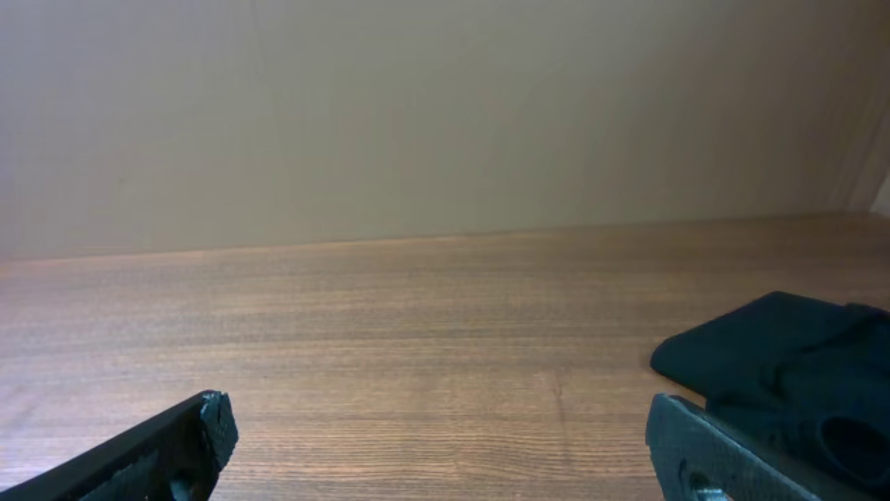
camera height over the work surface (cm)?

26.1 centimeters

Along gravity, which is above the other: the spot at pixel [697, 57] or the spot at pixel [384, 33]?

the spot at pixel [384, 33]

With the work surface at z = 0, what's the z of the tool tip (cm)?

18.9 centimeters

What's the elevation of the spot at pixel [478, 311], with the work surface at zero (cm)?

0.0 centimeters

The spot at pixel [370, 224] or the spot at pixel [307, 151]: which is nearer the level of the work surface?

the spot at pixel [370, 224]

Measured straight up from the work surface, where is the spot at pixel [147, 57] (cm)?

26.0 centimeters

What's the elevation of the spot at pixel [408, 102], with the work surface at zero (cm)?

18.4 centimeters

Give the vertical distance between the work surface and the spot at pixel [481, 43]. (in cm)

24.5 centimeters

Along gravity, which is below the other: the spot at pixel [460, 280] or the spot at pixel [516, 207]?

the spot at pixel [460, 280]

